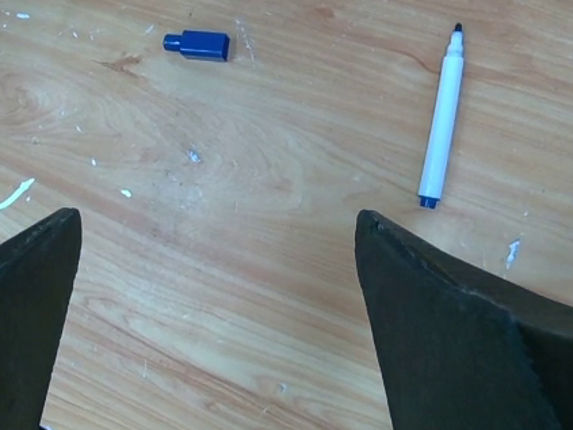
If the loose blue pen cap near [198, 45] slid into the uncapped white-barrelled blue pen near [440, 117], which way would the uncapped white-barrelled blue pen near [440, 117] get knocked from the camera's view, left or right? right
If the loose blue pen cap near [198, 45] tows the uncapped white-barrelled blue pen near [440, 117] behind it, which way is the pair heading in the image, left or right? left
